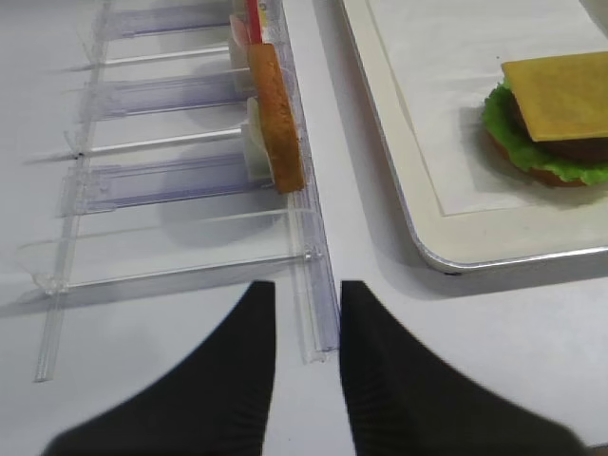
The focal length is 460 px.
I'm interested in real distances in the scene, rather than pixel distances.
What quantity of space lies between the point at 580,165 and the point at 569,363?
132 millimetres

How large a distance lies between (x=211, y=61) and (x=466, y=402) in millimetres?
414

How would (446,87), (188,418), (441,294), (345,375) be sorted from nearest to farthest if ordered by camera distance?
(188,418) → (345,375) → (441,294) → (446,87)

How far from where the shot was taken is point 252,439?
0.08 metres

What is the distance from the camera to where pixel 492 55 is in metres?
0.42

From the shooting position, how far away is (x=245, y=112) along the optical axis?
0.39 m

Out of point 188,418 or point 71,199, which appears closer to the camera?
point 188,418

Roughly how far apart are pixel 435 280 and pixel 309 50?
24.6 cm

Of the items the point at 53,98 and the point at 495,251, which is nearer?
the point at 495,251

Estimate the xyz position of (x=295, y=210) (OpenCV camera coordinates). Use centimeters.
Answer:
(-0.7, 0.3, 33.5)

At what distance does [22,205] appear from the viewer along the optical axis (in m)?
0.34

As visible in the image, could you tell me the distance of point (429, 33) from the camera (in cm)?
43.8

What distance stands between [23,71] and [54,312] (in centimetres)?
25.2

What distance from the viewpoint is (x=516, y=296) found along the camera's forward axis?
29.3 cm

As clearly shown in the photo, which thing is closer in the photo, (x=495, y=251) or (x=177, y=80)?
(x=495, y=251)

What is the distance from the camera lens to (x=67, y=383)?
273 millimetres

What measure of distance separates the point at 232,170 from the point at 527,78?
22.8 centimetres

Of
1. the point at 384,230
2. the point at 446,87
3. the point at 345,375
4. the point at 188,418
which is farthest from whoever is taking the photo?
the point at 446,87

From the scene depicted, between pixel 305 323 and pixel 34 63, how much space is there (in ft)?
1.17

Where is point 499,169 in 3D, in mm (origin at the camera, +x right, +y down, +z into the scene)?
(143, -27, 346)

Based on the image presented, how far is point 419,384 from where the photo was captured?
7.1 cm

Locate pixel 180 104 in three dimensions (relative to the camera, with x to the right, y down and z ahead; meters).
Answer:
(-0.106, -0.087, 0.400)

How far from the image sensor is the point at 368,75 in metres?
0.40
